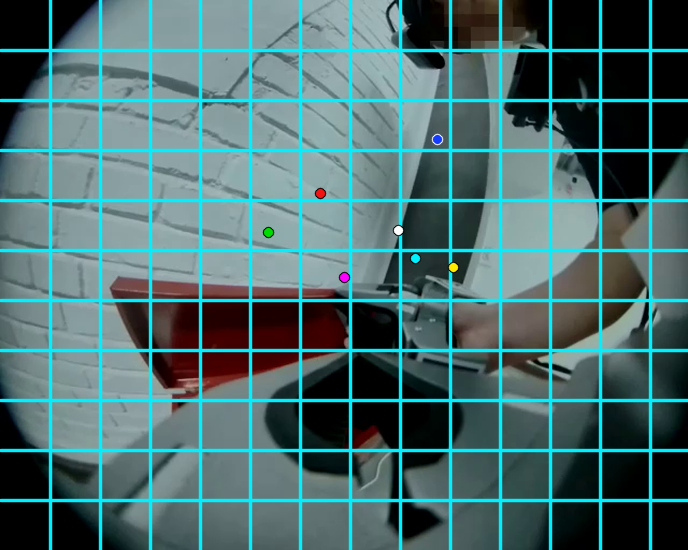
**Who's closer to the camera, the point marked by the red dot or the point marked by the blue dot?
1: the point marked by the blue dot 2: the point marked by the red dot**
2

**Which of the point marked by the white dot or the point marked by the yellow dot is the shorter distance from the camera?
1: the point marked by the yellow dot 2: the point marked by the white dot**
1

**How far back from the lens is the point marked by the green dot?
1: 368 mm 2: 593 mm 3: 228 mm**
3

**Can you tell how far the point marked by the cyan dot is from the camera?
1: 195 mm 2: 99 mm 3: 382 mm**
3

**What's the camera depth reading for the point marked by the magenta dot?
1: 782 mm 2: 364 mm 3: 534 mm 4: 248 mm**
2

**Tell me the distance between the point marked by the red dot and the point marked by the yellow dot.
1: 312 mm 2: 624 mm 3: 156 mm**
1

